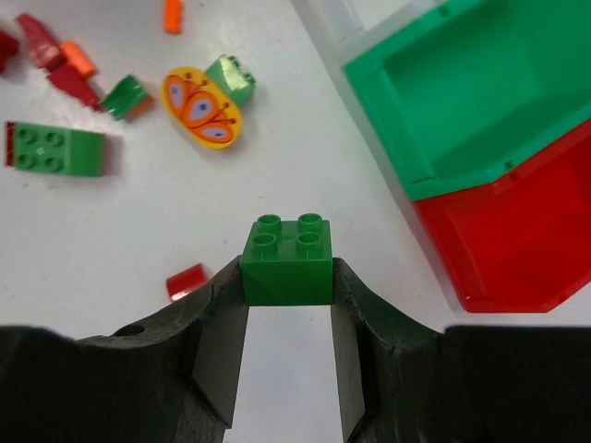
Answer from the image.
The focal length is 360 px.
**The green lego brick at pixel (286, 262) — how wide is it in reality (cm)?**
3.1 centimeters

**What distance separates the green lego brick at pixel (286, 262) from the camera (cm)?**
12.3 centimeters

